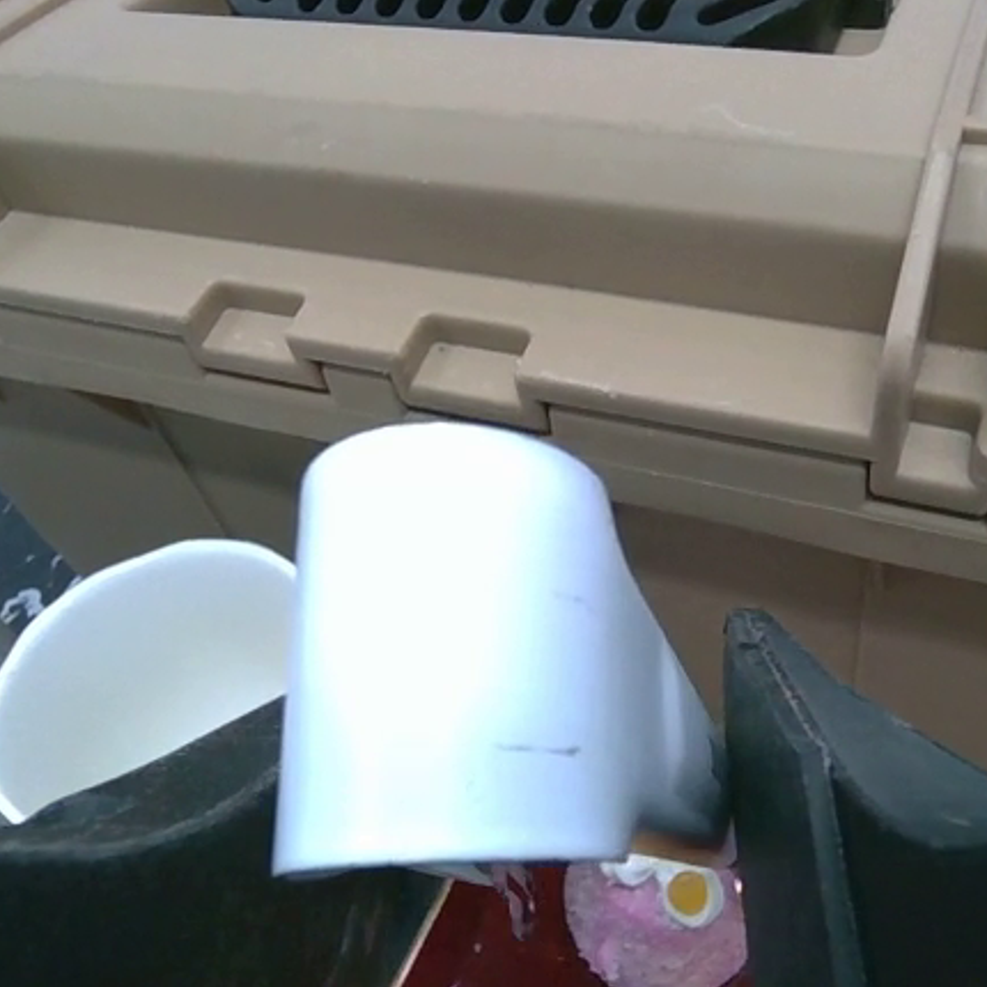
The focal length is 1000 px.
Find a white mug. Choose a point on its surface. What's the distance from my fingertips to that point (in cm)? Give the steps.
Where the fingertips would meet: at (580, 628), depth ≈ 14.9 cm
White mug: at (499, 740), depth ≈ 7.8 cm
Forward = object depth - fingertip depth = 7.8 - 14.9 = -7.1 cm
Right of the fingertips ≈ -0.3 cm
Down from the fingertips ≈ 0.1 cm
Distance = √(forward² + right² + down²) = √((-7.1)² + (-0.3)² + 0.1²) = 7.1 cm
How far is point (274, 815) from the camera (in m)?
0.079
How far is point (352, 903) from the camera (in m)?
0.097
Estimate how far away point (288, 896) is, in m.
0.081
